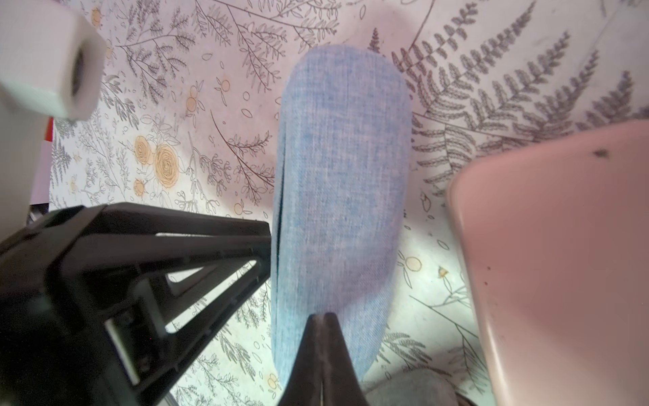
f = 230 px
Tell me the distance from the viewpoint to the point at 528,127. ~10.4 cm.
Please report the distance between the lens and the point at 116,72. ~23.3 cm.
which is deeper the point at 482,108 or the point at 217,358 The point at 217,358.
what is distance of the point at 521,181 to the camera ~8.6 cm.
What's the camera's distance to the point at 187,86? ~19.2 cm.
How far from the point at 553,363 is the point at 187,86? ~27.1 cm.
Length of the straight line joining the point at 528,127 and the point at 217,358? ~28.4 cm.
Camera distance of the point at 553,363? ~8.6 cm.
